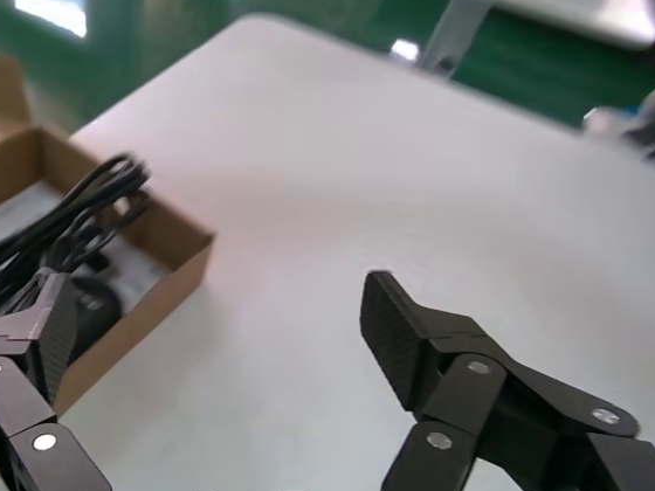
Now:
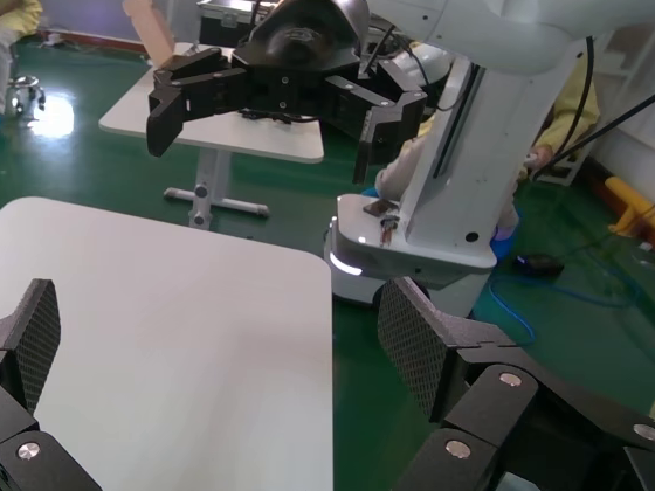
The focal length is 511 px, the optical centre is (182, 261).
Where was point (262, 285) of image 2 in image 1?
[600, 194]
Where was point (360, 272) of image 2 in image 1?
hidden
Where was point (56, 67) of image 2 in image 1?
out of view
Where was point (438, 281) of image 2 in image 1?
out of view
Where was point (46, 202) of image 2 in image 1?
[282, 26]
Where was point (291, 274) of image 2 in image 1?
[644, 186]
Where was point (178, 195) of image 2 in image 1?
hidden
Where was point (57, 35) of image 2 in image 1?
out of view
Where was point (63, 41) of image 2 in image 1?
out of view
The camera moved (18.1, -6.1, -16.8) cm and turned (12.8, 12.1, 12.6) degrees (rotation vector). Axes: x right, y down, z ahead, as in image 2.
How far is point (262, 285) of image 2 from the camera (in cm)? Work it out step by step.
In image 1: (600, 194)
Lens distortion: small
With the camera's turn undone = (600, 194) rotated by (-12.8, -12.1, -12.6) degrees = (430, 243)
Shift in x = 430 - 262 = 168 px
Pixels from centre = 430 - 182 = 248 px
Depth = (focal length · move right - pixels from centre · move ahead) / shift = (511 · 18.1 - 248 · (-16.8)) / 168 = (9249.1 - (-4166.4)) / 168 = 13415.5 / 168 = 79.9 cm
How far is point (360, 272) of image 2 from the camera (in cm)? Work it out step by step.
In image 1: hidden, so can't triangulate
Depth ≈ 193.9 cm
